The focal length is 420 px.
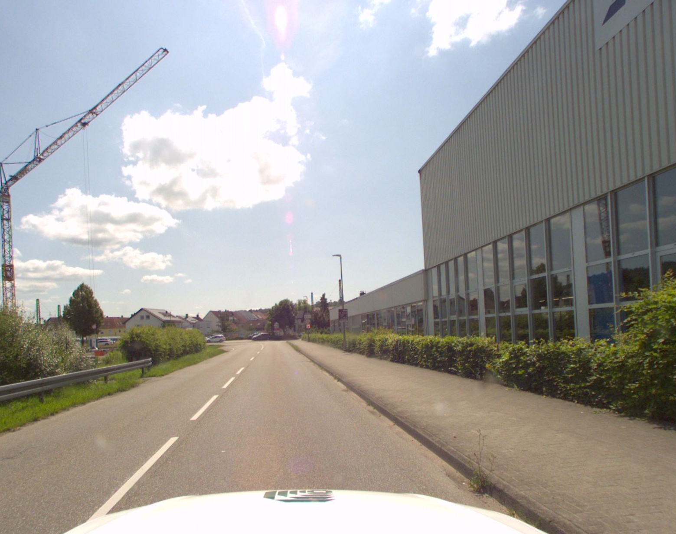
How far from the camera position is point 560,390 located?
7.41 meters

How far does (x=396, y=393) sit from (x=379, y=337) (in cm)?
1079

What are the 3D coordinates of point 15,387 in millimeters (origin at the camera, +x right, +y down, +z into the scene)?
(-7098, 2560, 8239)

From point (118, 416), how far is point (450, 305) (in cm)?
1491

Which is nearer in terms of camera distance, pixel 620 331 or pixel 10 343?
pixel 620 331

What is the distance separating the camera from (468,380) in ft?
32.8

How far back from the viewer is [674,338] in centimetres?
550

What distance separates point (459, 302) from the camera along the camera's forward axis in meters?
18.5

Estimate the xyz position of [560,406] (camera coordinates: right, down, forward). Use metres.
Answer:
(3.34, 2.12, 6.56)

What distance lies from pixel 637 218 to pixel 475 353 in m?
18.5

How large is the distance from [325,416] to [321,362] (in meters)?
12.4

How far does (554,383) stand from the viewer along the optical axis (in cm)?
762

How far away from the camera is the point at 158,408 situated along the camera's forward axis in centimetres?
844

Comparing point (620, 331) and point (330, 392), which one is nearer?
point (620, 331)

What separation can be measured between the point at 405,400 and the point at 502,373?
3.12 metres

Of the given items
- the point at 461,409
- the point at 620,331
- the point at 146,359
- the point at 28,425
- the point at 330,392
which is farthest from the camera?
the point at 146,359

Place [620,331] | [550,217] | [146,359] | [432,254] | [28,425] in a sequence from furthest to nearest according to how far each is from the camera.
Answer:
[432,254] → [146,359] → [550,217] → [28,425] → [620,331]

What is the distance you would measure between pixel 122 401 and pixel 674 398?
35.5 feet

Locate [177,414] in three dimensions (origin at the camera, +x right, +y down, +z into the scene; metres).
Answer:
(-3.17, 2.83, 7.65)

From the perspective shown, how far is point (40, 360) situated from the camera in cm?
1054

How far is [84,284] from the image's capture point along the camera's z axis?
6773cm

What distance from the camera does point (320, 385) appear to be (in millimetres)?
11762

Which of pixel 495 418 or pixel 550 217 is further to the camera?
pixel 550 217
